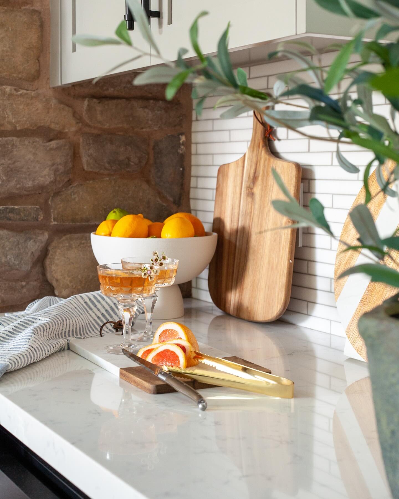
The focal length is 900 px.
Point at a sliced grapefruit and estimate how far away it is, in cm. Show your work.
Position in the image: (176, 341)
Edge pixels: (137, 352), (191, 346)
Span in pixels = √((191 − 137)² + (352 − 346)²) = 54 px
True span ≈ 7.8 cm
Depth = focal length × true span / span in pixels = 900 × 7.8 / 54 = 130.0 cm
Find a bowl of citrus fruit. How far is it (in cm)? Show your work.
Position in the image: (159, 240)
Edge pixels: (99, 226), (205, 268)
Span in pixels = √((205 − 99)² + (268 − 226)²) = 114 px
True span ≈ 20.4 cm
Depth = focal length × true span / span in pixels = 900 × 20.4 / 114 = 161.1 cm
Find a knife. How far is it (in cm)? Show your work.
Position in the image: (169, 379)
Edge pixels: (122, 348), (206, 404)
Span in pixels = √((206 − 122)² + (404 − 348)²) = 101 px
True span ≈ 12.9 cm
Depth = focal length × true span / span in pixels = 900 × 12.9 / 101 = 115.0 cm
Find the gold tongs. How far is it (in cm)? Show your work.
Position in the image: (236, 376)
Edge pixels: (163, 366), (293, 389)
Span in pixels = √((293 − 163)² + (389 − 366)²) = 132 px
True span ≈ 17.5 cm
Depth = focal length × true span / span in pixels = 900 × 17.5 / 132 = 119.3 cm
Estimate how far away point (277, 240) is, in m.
1.562
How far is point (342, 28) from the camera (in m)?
1.170
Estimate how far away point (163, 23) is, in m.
1.366
